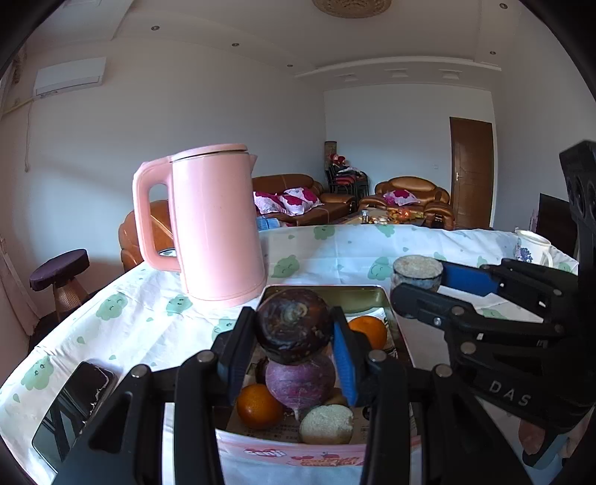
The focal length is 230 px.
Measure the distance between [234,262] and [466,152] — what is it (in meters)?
4.547

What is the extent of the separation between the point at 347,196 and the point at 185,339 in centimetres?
364.8

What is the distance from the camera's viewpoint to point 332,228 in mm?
463

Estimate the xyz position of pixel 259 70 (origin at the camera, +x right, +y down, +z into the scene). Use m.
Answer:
(-0.495, -2.863, 2.661)

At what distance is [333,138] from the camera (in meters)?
4.297

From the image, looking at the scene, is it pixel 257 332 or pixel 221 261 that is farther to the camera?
pixel 221 261

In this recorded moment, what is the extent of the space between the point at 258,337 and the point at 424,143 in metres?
4.555

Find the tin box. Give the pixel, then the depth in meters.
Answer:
[380, 295], 0.258 meters

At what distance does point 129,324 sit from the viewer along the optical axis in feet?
0.859

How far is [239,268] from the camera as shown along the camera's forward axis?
322 millimetres

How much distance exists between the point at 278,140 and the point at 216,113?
120.8 centimetres

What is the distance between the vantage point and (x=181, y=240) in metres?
0.294

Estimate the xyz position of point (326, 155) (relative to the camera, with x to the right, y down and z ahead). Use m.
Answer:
(0.730, -2.099, 4.425)

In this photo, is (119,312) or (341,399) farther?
(119,312)

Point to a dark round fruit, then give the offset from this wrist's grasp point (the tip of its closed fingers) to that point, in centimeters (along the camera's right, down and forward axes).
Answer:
(293, 325), offset (0.1, -0.3, -3.2)

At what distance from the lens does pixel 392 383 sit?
0.061 m

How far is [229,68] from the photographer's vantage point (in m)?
2.267

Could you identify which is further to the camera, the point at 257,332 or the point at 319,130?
the point at 319,130

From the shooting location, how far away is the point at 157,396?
60 millimetres
